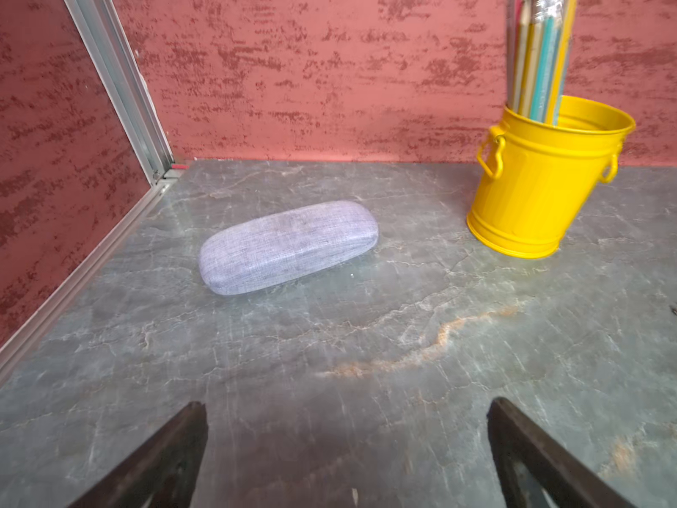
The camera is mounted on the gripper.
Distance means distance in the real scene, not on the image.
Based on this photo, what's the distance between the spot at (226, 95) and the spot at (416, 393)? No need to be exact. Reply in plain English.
A straight line from the spot at (226, 95) to the spot at (416, 393) would be 0.42 m long.
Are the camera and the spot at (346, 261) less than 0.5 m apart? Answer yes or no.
Yes.
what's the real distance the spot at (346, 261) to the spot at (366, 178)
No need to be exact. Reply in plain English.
Measured in 3D, the distance from the spot at (346, 261) to the spot at (366, 178) is 0.16 m.
